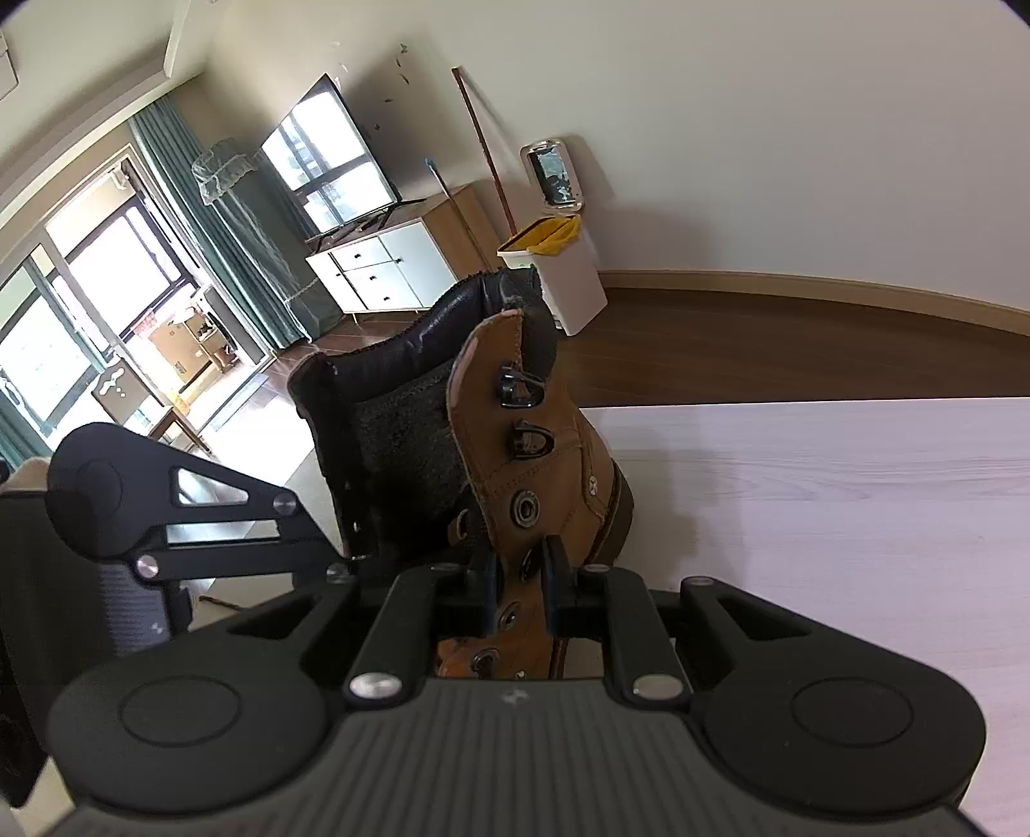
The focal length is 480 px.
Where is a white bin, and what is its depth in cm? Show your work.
Position in the image: (573, 295)
Edge pixels: (525, 228), (598, 312)
Apparent span = √((598 - 525)² + (312 - 228)²) = 111 px
Actual span ≈ 41.1 cm
Distance from the camera = focal length × actual span / apparent span = 480 × 41.1 / 111 = 177.7 cm
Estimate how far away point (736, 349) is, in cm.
132.2
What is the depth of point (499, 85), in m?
1.36
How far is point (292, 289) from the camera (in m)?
2.94
